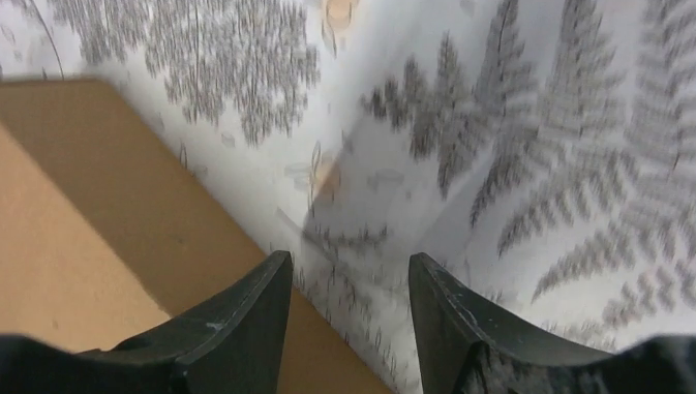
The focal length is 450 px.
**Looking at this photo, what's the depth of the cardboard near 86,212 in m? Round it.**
approx. 0.13 meters

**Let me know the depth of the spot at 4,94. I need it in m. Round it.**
approx. 0.14 meters

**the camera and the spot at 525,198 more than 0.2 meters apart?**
no

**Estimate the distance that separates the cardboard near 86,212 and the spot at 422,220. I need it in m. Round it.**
approx. 0.10 meters

